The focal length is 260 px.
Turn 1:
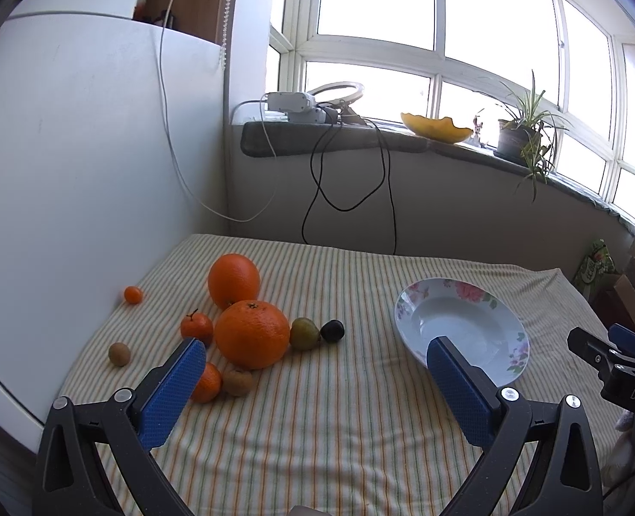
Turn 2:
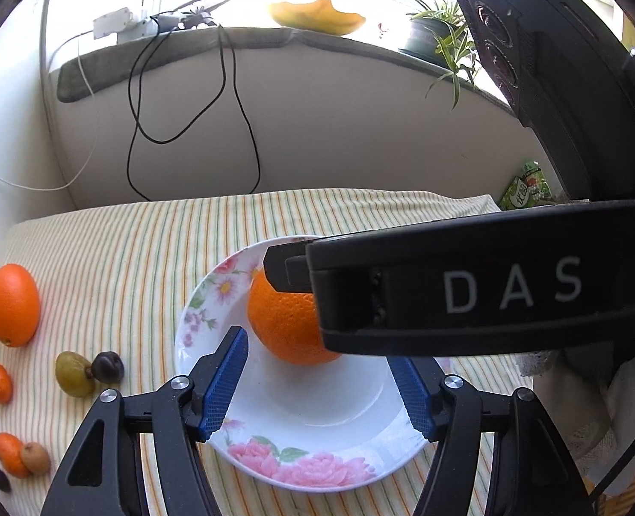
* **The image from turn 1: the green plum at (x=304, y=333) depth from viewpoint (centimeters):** 26.2
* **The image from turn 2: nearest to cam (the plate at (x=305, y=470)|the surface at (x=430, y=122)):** plate at (x=305, y=470)
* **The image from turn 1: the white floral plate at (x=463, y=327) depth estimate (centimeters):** 29.2
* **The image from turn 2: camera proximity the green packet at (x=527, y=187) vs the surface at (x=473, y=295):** surface at (x=473, y=295)
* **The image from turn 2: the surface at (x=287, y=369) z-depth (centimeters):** 16.3
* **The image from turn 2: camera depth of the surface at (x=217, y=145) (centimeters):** 40.7
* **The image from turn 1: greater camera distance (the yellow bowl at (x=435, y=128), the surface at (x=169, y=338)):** yellow bowl at (x=435, y=128)
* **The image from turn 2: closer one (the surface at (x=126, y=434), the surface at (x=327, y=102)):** surface at (x=126, y=434)
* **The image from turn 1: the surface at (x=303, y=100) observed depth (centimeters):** 52.0
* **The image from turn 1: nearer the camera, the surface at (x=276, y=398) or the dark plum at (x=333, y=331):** surface at (x=276, y=398)
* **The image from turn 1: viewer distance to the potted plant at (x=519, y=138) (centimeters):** 44.7
